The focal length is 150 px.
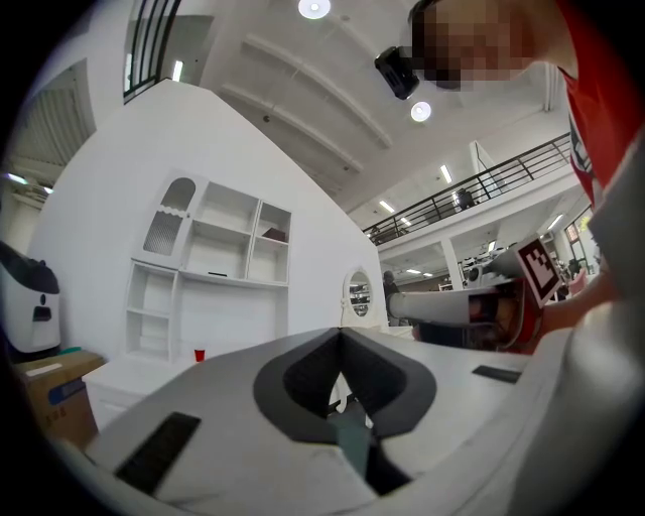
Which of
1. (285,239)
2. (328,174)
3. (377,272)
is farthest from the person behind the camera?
(328,174)

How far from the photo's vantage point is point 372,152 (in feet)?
15.194

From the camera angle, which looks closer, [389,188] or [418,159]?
[418,159]

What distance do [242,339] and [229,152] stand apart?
1678mm

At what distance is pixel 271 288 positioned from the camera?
1078 mm

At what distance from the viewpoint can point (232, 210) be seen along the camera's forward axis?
1.115 m

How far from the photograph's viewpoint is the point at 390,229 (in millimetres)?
4568

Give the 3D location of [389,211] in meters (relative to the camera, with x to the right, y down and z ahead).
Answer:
(2.909, -2.104, 6.364)

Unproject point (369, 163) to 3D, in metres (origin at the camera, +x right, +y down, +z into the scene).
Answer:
(1.701, -3.593, 5.132)

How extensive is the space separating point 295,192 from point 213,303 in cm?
135.5

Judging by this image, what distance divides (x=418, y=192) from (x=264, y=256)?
6.420 metres

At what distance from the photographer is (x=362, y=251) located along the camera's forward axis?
6.992 ft

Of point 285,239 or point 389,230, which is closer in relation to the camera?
point 285,239

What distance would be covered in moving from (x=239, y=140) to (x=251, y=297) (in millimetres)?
1650

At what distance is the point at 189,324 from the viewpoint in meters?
0.728

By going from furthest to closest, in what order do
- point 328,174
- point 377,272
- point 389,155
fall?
point 328,174 > point 389,155 > point 377,272

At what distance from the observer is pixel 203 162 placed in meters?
0.996

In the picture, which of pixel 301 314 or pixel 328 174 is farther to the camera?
pixel 328 174

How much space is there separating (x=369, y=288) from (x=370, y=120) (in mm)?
4799

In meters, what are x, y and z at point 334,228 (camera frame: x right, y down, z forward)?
(0.118, -0.370, 1.868)

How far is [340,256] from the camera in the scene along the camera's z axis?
179.0 cm

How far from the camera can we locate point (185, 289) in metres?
0.766

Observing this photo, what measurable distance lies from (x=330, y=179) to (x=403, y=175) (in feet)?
9.188
